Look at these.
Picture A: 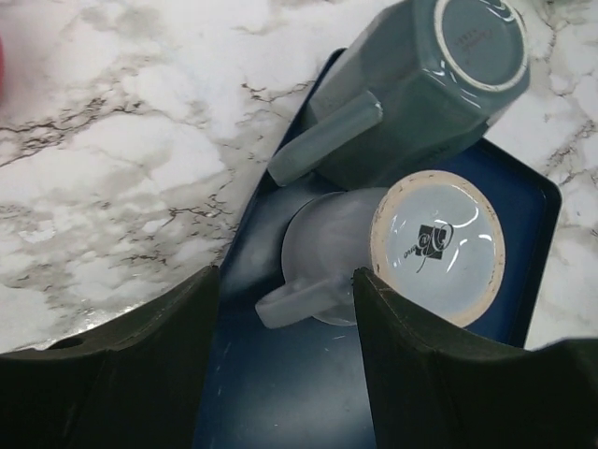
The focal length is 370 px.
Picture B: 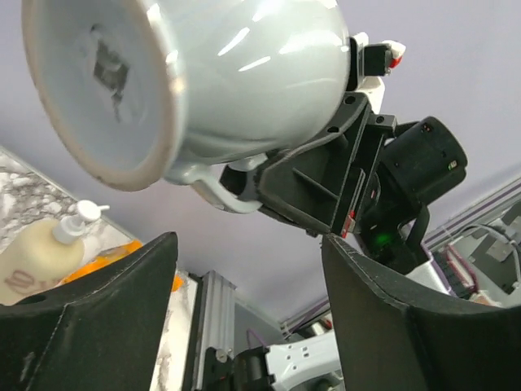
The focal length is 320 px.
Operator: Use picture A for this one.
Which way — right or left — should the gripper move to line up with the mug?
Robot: Right
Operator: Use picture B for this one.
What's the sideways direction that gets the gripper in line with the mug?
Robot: Left
